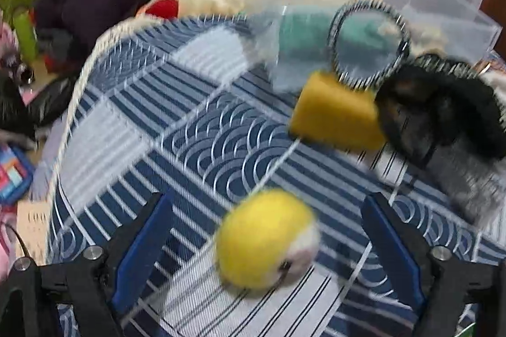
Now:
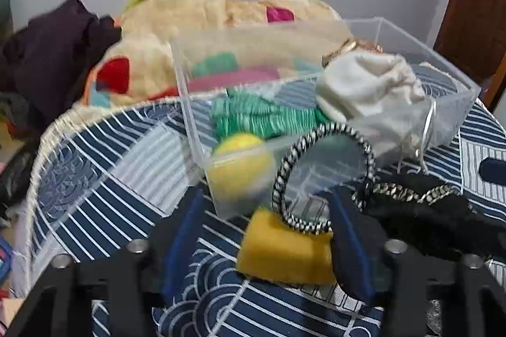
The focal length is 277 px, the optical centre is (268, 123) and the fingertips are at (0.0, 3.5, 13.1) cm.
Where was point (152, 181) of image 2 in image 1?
[212, 62]
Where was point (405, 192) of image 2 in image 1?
[436, 63]
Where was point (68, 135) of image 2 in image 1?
[125, 35]
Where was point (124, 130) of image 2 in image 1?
[182, 32]
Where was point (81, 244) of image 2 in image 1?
[134, 107]
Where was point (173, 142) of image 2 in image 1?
[233, 37]
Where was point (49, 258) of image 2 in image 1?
[94, 121]
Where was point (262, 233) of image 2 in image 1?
[317, 87]
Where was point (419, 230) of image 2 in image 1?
[449, 101]
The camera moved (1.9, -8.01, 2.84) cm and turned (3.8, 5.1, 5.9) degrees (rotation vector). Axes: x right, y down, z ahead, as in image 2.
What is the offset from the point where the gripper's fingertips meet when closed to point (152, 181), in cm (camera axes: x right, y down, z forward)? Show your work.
Same point in image 1: (212, 62)
Lens distortion: too large to triangulate
Depth by eye ≈ 21.1 cm
Right of the camera ≈ -9.5 cm
Down from the camera ≈ 4.8 cm
From the fingertips = (right, down, depth) - fingertips = (-9.5, 4.8, 21.1) - (0.0, 3.5, 13.1) = (-9.5, 1.3, 8.0) cm
Between the fingers? no
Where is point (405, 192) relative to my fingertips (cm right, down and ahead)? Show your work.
Same point in image 1: (436, 63)
Lens distortion: too large to triangulate
Depth by eye ≈ 13.7 cm
Right of the camera ≈ 7.6 cm
Down from the camera ≈ 3.8 cm
From the fingertips = (right, down, depth) - fingertips = (7.6, 3.8, 13.7) - (0.0, 3.5, 13.1) = (7.6, 0.3, 0.6) cm
Between the fingers? no
